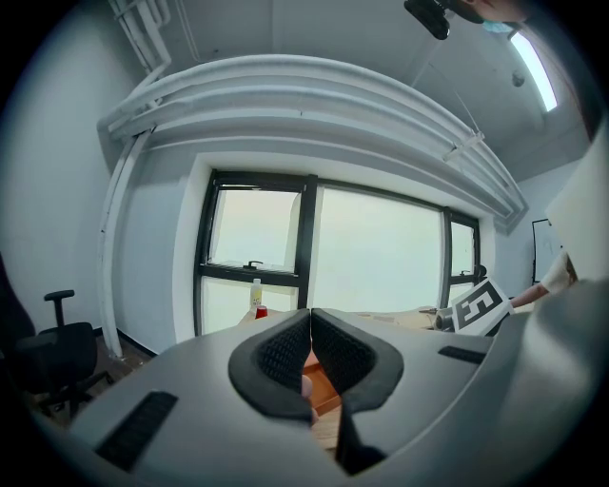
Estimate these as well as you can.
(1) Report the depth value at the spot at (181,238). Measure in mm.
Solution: 835mm.
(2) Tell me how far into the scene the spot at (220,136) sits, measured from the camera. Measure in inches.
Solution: 34.4in.
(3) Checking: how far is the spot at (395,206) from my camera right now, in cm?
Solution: 128.7cm.
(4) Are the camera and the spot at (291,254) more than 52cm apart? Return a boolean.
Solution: True
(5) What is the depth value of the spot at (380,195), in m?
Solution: 1.247m.
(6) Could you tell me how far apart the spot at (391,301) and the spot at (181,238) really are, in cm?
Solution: 183.7cm.
